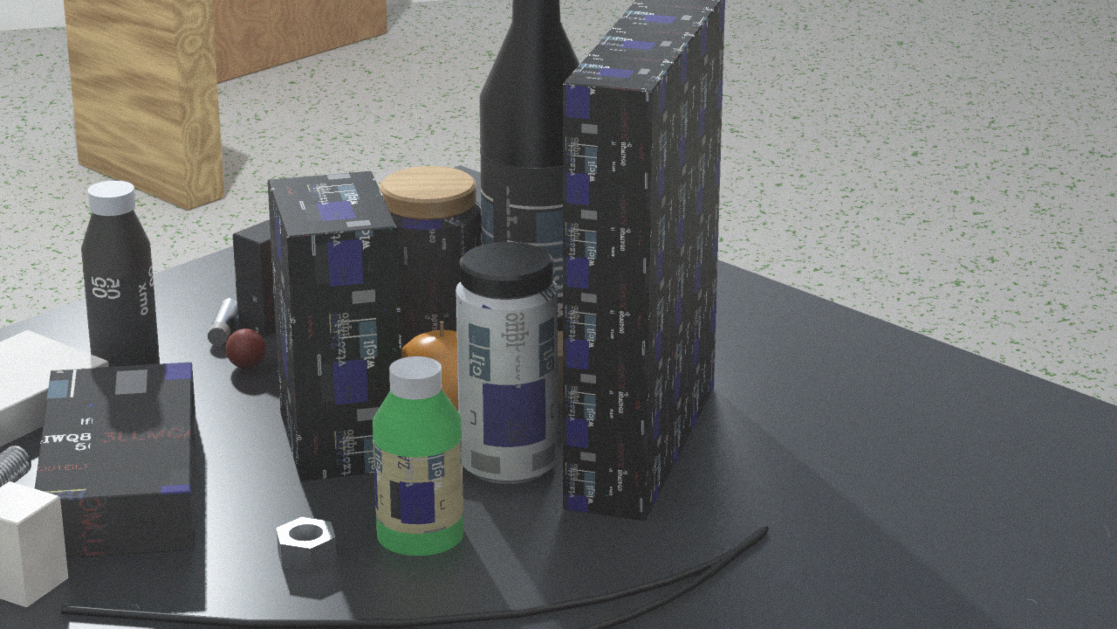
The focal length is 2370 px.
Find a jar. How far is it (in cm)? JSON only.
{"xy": [508, 362], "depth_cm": 143.2}
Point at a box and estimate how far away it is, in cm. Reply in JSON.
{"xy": [333, 316], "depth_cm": 143.6}
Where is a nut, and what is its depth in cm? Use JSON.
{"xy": [306, 545], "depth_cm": 137.2}
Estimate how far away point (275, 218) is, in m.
1.47
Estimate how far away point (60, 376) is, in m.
1.52
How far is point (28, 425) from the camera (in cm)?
153.3
